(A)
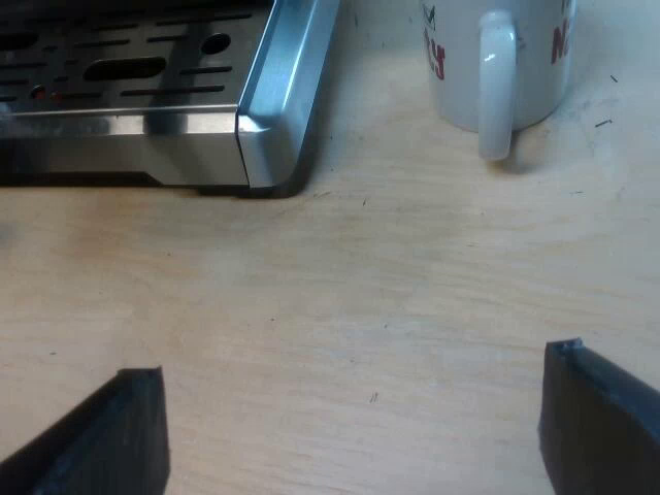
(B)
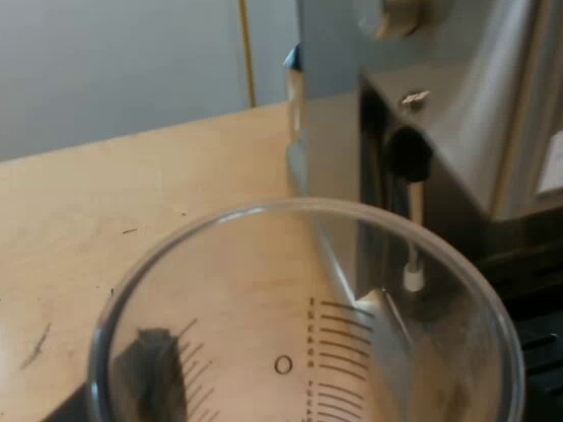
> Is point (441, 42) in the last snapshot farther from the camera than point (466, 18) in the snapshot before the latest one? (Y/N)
N
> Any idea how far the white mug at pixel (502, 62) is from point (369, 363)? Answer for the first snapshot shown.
156 millimeters
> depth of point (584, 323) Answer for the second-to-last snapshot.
296 millimeters
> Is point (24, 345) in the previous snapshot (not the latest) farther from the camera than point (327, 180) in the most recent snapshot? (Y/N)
N
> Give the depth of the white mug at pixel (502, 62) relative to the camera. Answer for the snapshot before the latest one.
296 millimeters
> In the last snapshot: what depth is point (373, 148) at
329 millimeters
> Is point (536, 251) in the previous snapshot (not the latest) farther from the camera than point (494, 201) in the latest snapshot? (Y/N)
Y
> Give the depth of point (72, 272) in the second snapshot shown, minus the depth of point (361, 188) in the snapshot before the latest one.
141 millimeters
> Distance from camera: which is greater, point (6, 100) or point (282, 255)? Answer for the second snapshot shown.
point (6, 100)
